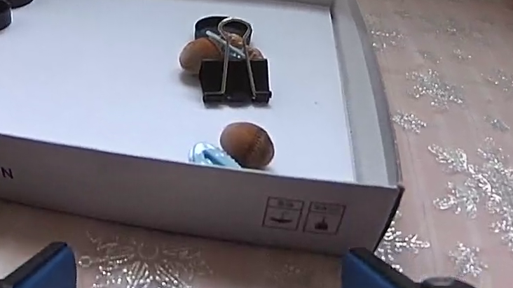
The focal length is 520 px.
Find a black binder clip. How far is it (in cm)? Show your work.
Location: (237, 77)
Opposite edges: (201, 64), (264, 58)
Span in pixels = sqrt((264 - 201)^2 + (64 - 58)^2) = 63 px
Real span ≈ 3.3 cm
Distance = focal length * real span / span in pixels = 520 * 3.3 / 63 = 27.2 cm
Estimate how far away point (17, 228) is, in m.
0.180
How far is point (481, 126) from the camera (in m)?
0.262
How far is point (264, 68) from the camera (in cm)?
26.2
